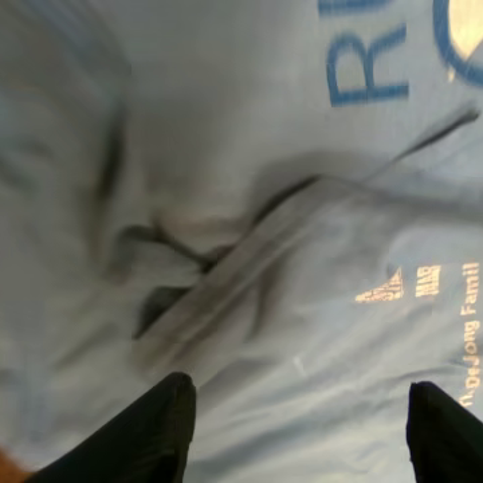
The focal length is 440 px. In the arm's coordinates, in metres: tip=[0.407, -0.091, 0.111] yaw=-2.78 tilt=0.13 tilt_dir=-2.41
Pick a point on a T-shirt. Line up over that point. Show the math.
T-shirt: pixel (117, 121)
Going straight down, the gripper lands at: (275, 223)
Gap right in the image ~ -0.059 m
Gap up in the image ~ 0.044 m
Image right, in the arm's axes = (cos(yaw), sin(yaw)) = (cos(-2.78), sin(-2.78)) = (-0.935, -0.354)
Image up, in the arm's axes = (-sin(yaw), cos(yaw)) = (0.354, -0.935)
Move = gap right * image right + gap up * image up = -0.059 * (-0.935, -0.354) + 0.044 * (0.354, -0.935) = (0.071, -0.020) m
Goal = tip + move = (0.407, -0.091) + (0.071, -0.020) = (0.478, -0.111) m
Distance to move = sqrt(0.071**2 + (-0.020)**2) = 0.074 m
Lined up before moving (within 0.02 m)? 0.074 >= 0.02, so no
